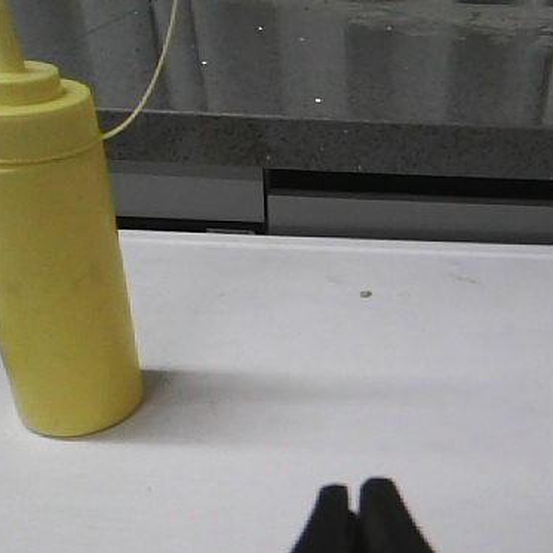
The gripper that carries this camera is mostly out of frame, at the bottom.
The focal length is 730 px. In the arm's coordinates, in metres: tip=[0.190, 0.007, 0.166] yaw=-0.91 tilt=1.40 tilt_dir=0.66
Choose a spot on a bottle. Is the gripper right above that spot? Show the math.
Bottle: at (25, 159)
Spot straight below the gripper: below the image
Error right in the image ≈ -0.133 m
Error up in the image ≈ 0.200 m
Image right, in the arm's axes = (cos(yaw), sin(yaw)) = (cos(-0.91), sin(-0.91)) = (0.614, -0.790)
Image up, in the arm's axes = (-sin(yaw), cos(yaw)) = (0.790, 0.614)
Move = error right · image right + error up · image up = -0.133 · (0.614, -0.790) + 0.200 · (0.790, 0.614) = (0.076, 0.228) m
Goal = tip + move = (0.190, 0.007) + (0.076, 0.228) = (0.266, 0.235) m
Distance to move = √(0.076² + 0.228²) = 0.240 m
Lined up (within 0.02 m)? 0.240 ≥ 0.02, so no
